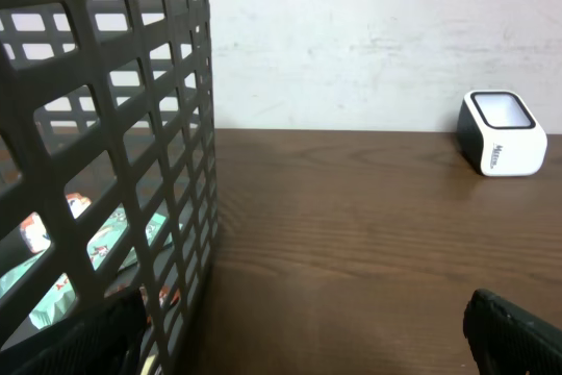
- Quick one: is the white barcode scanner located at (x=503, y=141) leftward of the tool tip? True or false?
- false
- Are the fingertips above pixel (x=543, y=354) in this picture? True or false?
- true
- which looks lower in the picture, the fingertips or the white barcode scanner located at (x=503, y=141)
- the fingertips
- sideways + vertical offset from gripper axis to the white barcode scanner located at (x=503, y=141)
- 26.4 cm right, 6.7 cm down
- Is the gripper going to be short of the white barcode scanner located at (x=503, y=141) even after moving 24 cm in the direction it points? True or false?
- true
